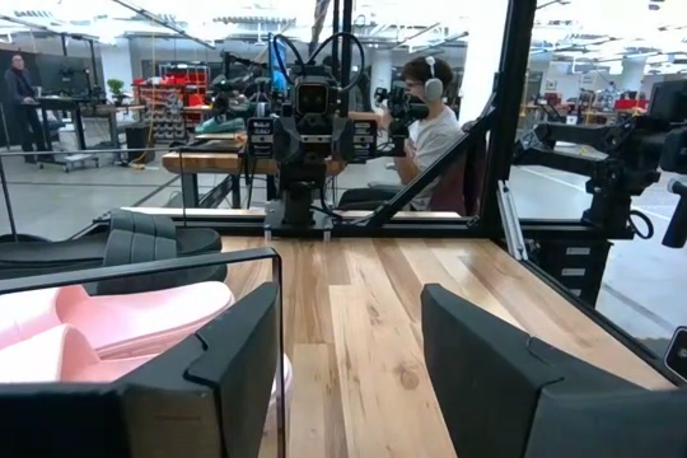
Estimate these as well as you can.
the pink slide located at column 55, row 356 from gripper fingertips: 9.0 inches
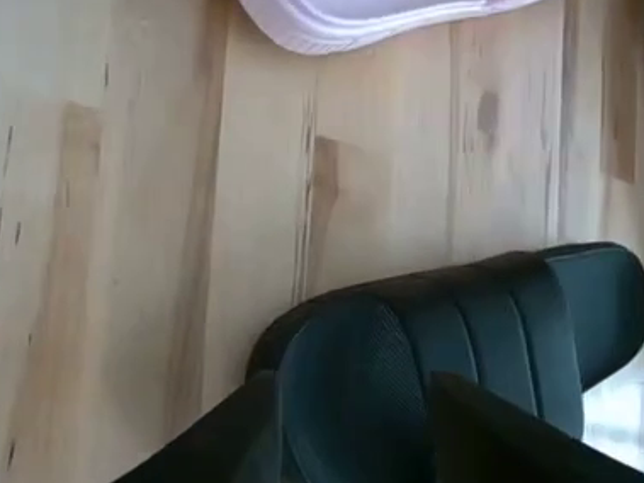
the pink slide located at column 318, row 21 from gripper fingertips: 6.2 inches
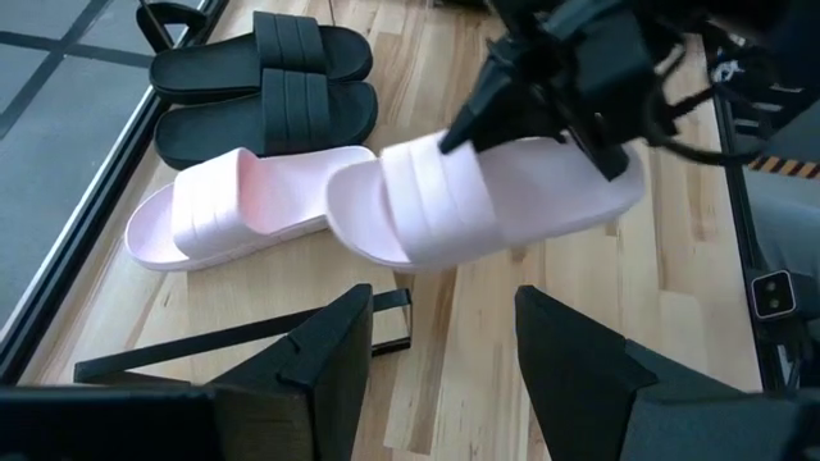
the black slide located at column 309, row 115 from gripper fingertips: 14.4 inches
